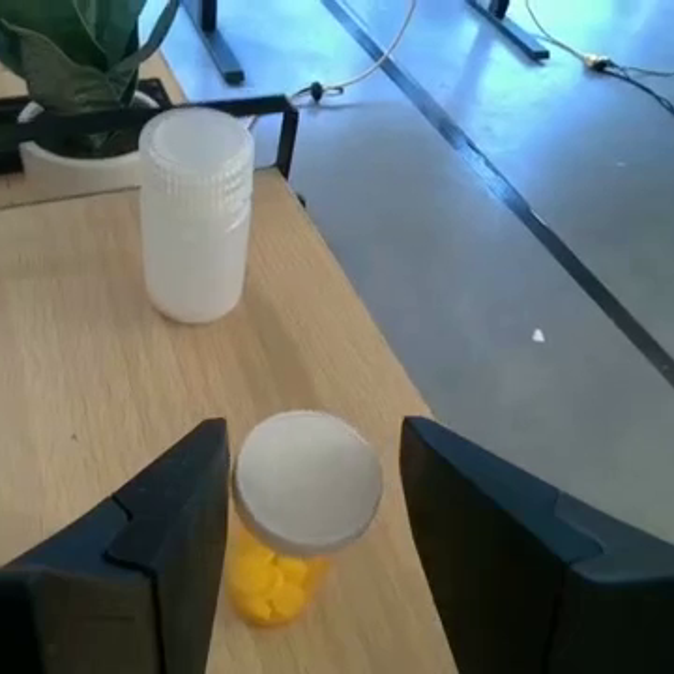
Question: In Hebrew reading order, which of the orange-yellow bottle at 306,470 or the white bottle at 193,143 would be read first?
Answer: The orange-yellow bottle.

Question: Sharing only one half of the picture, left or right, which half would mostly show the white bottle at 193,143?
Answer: Left.

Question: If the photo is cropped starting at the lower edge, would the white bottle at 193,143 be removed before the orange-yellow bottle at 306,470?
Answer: No.

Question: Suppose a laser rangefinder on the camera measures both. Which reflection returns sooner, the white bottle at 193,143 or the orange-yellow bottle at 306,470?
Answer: The orange-yellow bottle.

